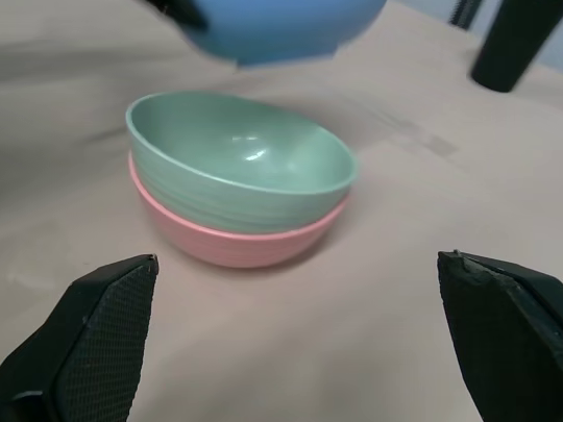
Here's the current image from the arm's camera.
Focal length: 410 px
**Question:** Which of the pink bowl located at (235, 238) and the spot at pixel (102, 291) is at the greater distance from the camera? Return JSON.
**Answer:** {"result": "pink bowl located at (235, 238)"}

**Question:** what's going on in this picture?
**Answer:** a green bowl sits inside a pink one on a pale surface, with a blurry blue bowl-like object above them and dark gripper fingers at the bottom edges.

**Question:** How far is the spot at pixel (131, 324) from me, looking through this camera, in inches? Return JSON.
**Answer:** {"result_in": 3.2}

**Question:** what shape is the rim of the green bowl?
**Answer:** round

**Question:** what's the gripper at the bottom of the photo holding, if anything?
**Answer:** nothing, its fingers are open

